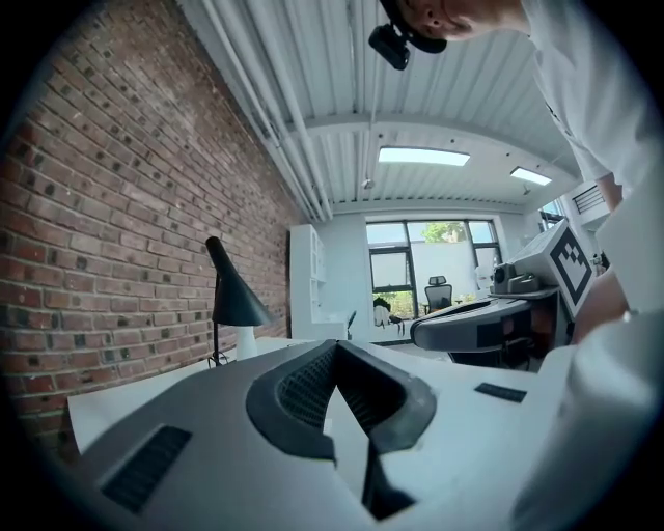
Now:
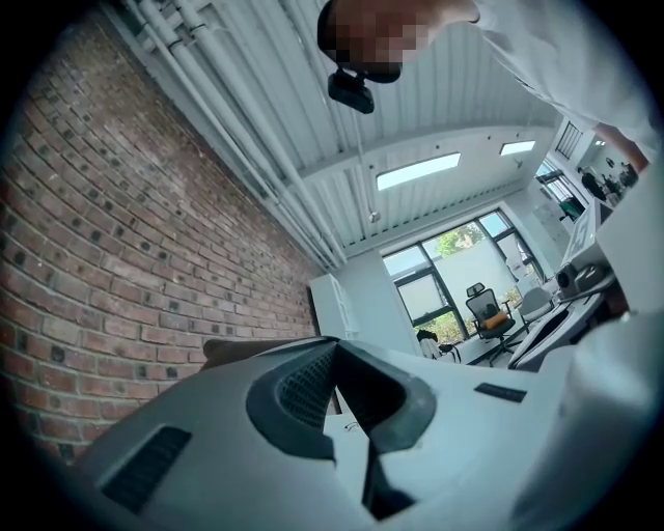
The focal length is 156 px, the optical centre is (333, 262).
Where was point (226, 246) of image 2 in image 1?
[222, 181]
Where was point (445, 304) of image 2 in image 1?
[408, 283]
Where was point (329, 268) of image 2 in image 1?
[314, 218]
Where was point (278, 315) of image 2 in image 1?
[256, 249]
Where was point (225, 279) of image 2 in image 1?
[217, 210]
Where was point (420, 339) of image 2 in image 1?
[375, 305]
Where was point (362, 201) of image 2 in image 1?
[362, 166]
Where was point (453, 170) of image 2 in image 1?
[459, 169]
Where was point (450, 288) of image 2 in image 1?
[416, 271]
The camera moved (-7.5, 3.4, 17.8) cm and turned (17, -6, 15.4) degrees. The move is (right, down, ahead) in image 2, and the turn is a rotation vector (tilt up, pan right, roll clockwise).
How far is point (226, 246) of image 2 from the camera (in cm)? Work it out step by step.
Match in image 1: (222, 181)
Lens distortion: too large to triangulate
Depth ≈ 82.1 cm
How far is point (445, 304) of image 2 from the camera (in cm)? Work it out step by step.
Match in image 1: (408, 283)
Lens distortion: too large to triangulate
Depth ≈ 263.7 cm
